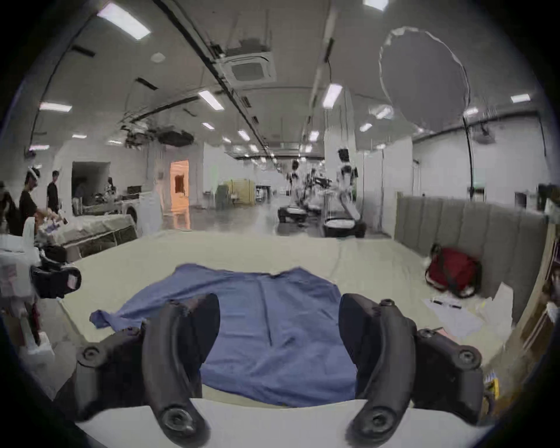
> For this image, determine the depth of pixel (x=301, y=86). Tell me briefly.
Its depth is about 4.94 m.
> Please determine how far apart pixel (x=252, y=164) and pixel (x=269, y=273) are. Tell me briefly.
About 7.81 m apart.
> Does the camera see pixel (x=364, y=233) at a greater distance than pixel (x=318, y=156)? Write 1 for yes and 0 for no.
0
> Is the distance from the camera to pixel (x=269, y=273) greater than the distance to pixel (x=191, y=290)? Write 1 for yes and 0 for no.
1
